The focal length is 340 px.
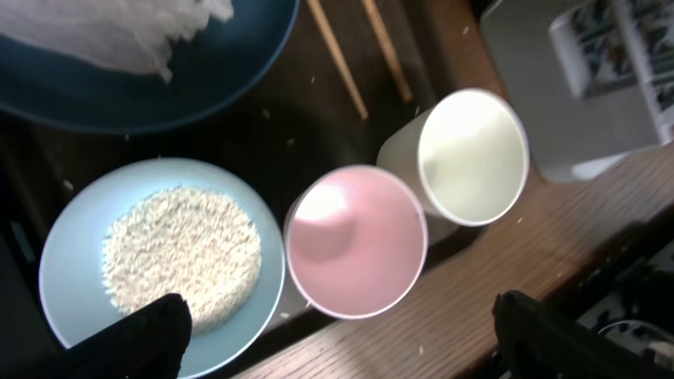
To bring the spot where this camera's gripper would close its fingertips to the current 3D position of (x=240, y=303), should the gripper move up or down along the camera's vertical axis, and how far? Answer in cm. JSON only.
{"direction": "down", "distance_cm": 4.1}

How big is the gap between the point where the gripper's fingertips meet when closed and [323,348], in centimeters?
18.2

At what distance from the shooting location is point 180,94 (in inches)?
8.62

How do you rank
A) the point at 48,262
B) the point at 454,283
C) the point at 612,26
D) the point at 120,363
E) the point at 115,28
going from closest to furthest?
the point at 120,363, the point at 48,262, the point at 115,28, the point at 612,26, the point at 454,283

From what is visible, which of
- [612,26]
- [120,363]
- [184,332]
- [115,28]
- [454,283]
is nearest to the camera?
[120,363]

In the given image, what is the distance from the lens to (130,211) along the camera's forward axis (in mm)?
208

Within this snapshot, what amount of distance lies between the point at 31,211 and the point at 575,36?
14.74 inches

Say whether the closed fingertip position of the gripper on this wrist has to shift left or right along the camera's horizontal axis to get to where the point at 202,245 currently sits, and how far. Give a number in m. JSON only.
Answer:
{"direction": "left", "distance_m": 0.086}

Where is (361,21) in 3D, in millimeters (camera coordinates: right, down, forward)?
(17, -131, 264)

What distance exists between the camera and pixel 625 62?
0.225 m

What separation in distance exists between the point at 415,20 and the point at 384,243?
19.0 cm

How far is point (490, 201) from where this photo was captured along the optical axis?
0.209 metres

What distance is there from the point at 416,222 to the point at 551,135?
186 millimetres

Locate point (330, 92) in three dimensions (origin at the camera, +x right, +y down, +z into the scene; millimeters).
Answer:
(-7, -73, 256)

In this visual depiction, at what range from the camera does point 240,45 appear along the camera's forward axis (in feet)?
0.739

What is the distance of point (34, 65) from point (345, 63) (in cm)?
19.2

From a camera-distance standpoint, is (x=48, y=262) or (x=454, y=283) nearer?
(x=48, y=262)

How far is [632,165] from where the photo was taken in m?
0.355

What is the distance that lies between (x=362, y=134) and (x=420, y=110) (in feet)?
0.180

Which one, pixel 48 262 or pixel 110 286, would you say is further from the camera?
pixel 110 286

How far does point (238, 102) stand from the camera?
9.34 inches

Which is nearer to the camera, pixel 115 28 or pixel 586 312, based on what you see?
pixel 115 28

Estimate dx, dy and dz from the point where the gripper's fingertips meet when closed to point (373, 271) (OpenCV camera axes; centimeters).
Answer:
(2.0, 1.3, 10.2)

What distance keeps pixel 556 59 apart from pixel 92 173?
334 millimetres

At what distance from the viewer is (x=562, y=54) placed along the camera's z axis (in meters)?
0.253

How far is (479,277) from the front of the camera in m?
0.297

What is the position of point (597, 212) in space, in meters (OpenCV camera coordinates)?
(0.259, 0.022, 0.340)
